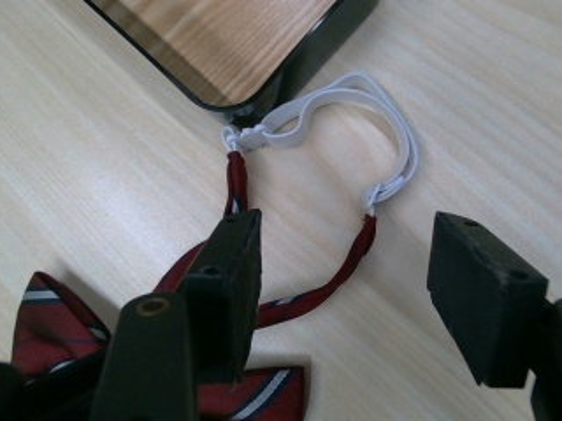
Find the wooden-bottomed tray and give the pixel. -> 244,34
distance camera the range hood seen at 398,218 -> no range hood visible
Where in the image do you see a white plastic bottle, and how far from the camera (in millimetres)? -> not in view
